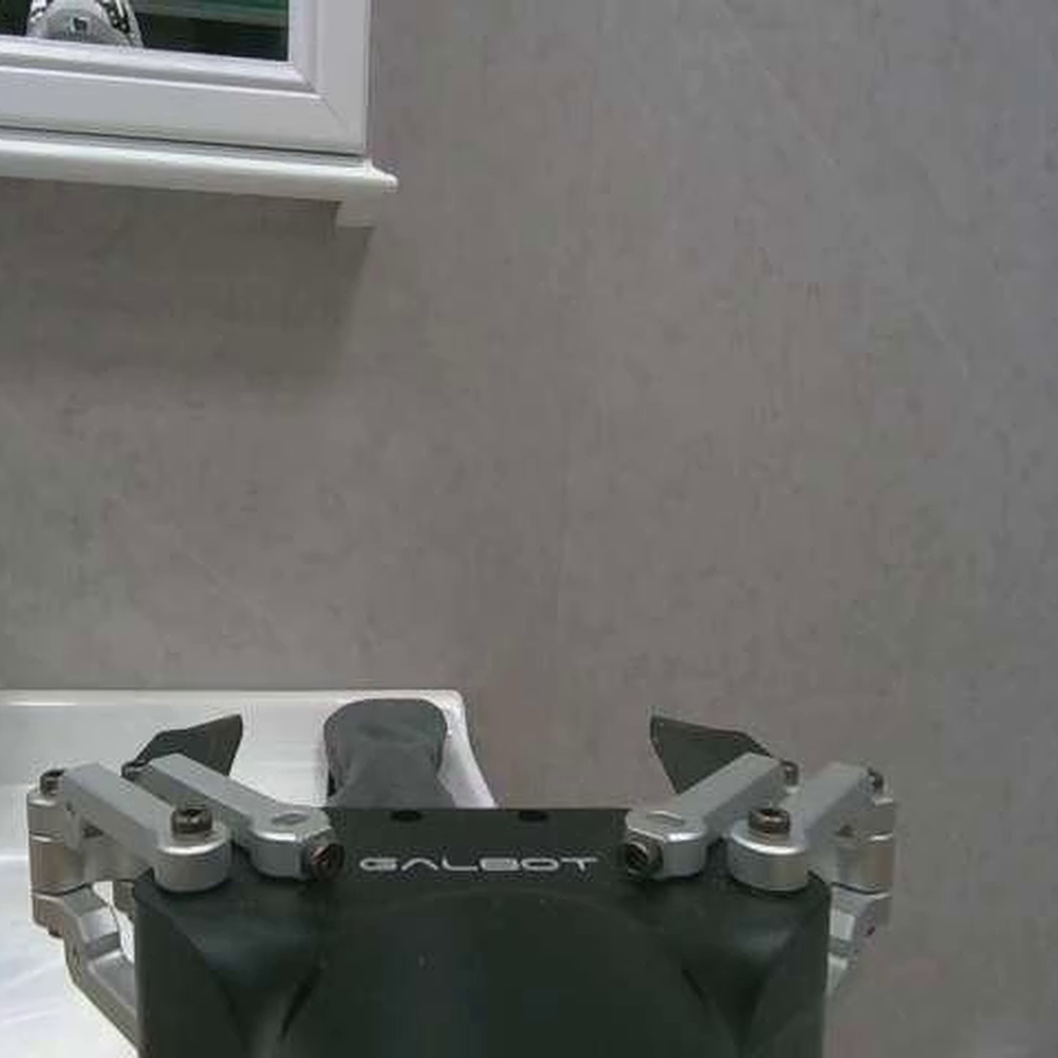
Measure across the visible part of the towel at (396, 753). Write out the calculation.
True size ≈ 8.8 cm
Edge pixels: (325, 753), (446, 753)
Size in the image = 446 − 325 = 121 px
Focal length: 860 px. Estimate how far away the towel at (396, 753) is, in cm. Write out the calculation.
Distance from the camera = focal length × true size / size in the image = 860 × 8.8 / 121 = 62.5 cm
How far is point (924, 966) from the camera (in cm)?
82.0
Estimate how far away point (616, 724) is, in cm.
73.3
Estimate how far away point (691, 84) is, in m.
0.640
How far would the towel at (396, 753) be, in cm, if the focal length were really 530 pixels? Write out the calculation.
Distance from the camera = focal length × true size / size in the image = 530 × 8.8 / 121 = 38.5 cm
